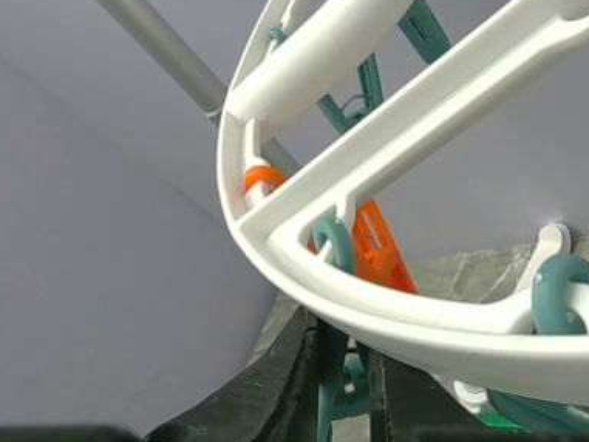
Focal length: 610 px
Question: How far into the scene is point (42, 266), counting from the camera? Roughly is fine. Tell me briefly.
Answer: Roughly 77 cm from the viewpoint.

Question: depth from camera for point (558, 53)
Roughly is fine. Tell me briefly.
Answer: The camera is 11 cm from point (558, 53).

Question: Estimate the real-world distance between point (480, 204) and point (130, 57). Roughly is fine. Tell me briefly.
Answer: I get 42 cm.

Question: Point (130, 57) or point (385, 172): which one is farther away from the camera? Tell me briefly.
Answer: It would be point (130, 57).

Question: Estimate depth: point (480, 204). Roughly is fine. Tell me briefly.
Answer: The camera is 65 cm from point (480, 204).

